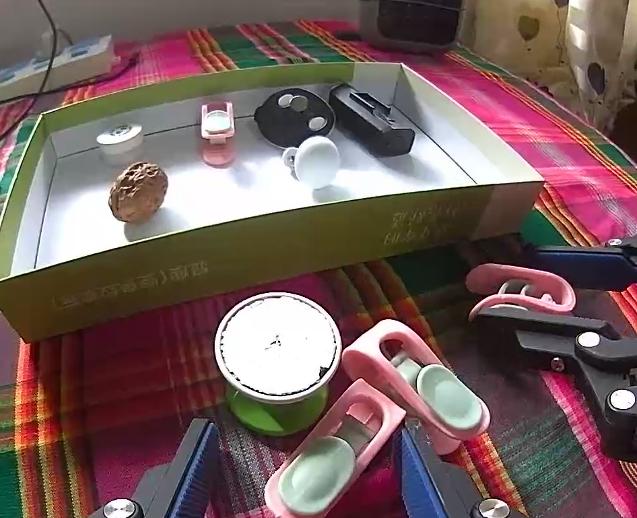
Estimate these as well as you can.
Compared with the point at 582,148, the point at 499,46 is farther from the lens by 0.325 metres.
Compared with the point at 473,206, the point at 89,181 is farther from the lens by 0.033 metres.
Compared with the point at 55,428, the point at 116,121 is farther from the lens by 0.113 metres.
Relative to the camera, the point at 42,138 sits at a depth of 0.195 metres.
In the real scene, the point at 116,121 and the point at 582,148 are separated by 0.364 metres, point to point.
